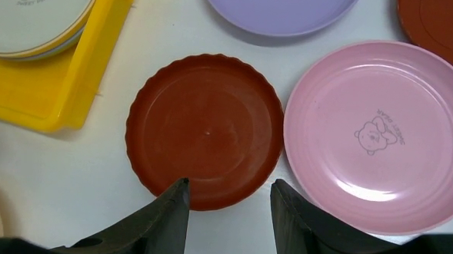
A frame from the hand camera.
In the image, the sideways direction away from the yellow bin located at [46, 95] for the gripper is right.
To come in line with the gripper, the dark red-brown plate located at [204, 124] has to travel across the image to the right.
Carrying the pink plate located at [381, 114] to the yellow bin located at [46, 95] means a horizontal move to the left in the frame.
